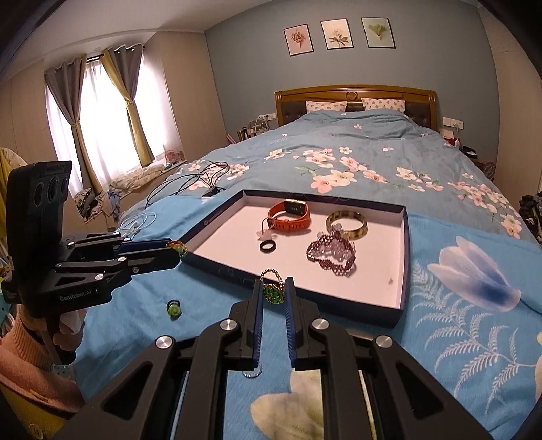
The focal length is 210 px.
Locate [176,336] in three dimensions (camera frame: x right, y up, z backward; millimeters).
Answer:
(-105, -111, -191)

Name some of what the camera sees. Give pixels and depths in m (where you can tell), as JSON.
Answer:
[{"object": "dark blue tray", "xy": [407, 257], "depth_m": 0.190}, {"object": "tortoiseshell bangle", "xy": [348, 224]}, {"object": "clear ring", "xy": [252, 374]}, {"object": "black ring", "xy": [267, 246]}, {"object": "purple beaded bracelet", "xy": [331, 255]}, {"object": "orange watch", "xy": [291, 216]}]

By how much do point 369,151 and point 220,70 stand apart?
102.48 inches

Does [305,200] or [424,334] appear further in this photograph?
[305,200]

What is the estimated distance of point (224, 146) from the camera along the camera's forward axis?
2.841m

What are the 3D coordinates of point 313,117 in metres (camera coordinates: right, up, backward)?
(0.394, 1.110, -1.731)

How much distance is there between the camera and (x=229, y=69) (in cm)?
212.6

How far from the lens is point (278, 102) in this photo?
2.101 metres

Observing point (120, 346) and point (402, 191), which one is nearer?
point (120, 346)

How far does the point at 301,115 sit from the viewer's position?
2036mm

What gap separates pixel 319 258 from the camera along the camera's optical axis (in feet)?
0.837

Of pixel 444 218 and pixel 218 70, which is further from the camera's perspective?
pixel 218 70

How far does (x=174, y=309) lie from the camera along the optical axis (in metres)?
0.212

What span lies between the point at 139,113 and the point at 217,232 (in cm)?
263.6

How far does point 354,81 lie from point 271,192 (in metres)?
2.140

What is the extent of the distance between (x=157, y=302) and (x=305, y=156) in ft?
2.237

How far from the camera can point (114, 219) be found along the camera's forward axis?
1669mm

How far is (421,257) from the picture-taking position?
0.706 ft
